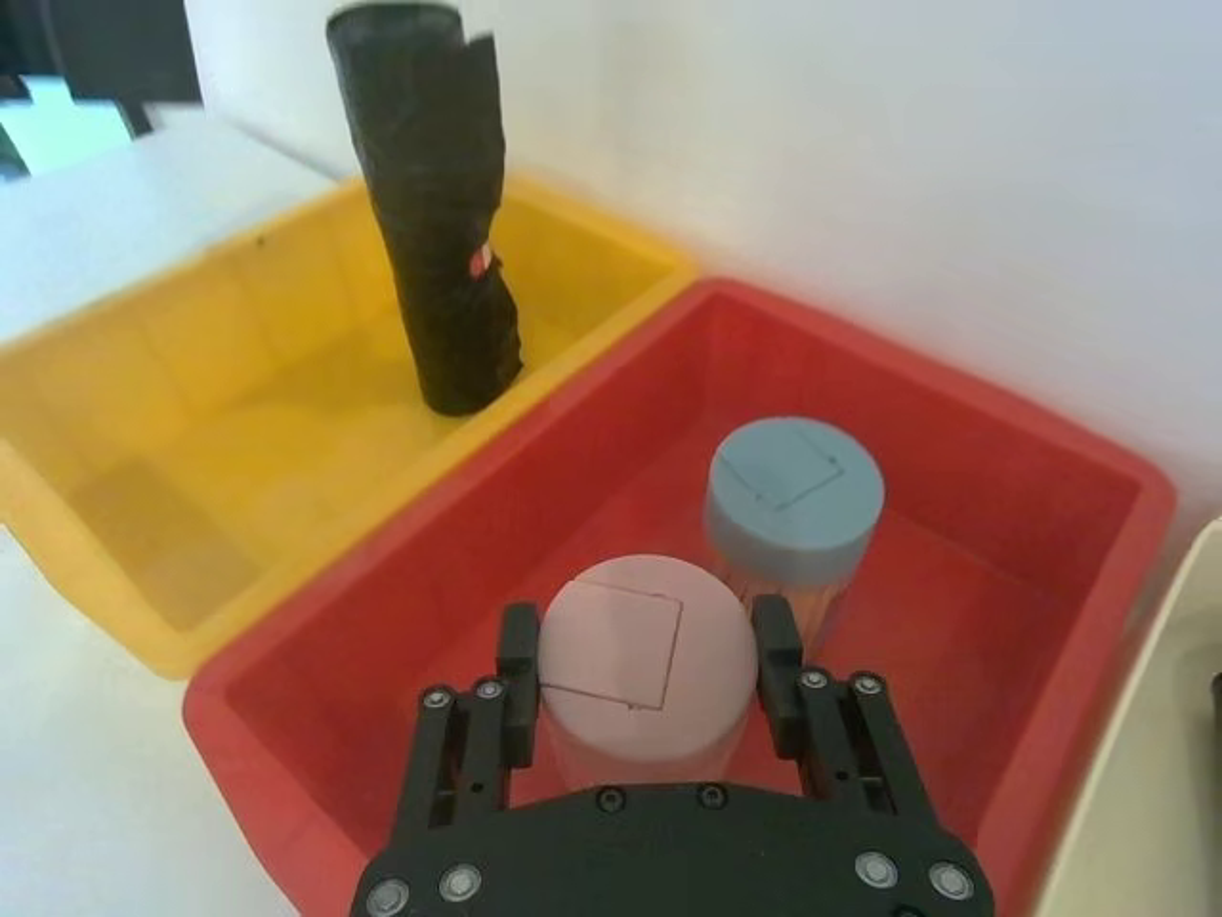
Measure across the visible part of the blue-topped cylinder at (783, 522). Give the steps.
Real size ≈ 4.6 cm
Opposite edges: (708, 487), (860, 559)
Size in pixels = √((860 − 708)² + (559 − 487)²) = 168 px
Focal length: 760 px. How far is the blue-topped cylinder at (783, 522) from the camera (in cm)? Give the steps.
Depth = focal length × real size ÷ size in pixels = 760 × 4.6 ÷ 168 = 20.8 cm
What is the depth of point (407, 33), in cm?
23.0
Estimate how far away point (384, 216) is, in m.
0.270
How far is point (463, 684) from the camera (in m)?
0.257
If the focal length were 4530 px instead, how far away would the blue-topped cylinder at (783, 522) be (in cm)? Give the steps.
Depth = focal length × real size ÷ size in pixels = 4530 × 4.6 ÷ 168 = 124.0 cm
